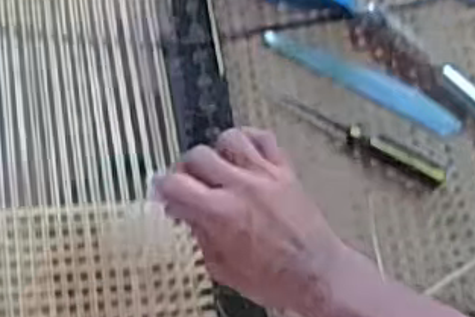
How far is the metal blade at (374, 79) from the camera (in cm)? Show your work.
Edge pixels: (265, 31), (463, 130)
Physical size across the view ≈ 19.5 cm
Size in the image = √((463 − 265)² + (130 − 31)²) = 221 px
Focal length ≈ 860 px
Distance from the camera = focal length × physical size / size in the image = 860 × 19.5 / 221 = 75.9 cm
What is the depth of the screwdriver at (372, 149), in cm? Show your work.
Edge pixels: (280, 101), (446, 181)
Physical size across the view ≈ 15.8 cm
Size in the image = √((446 − 280)² + (181 − 101)²) = 184 px
Distance from the camera = focal length × physical size / size in the image = 860 × 15.8 / 184 = 73.8 cm
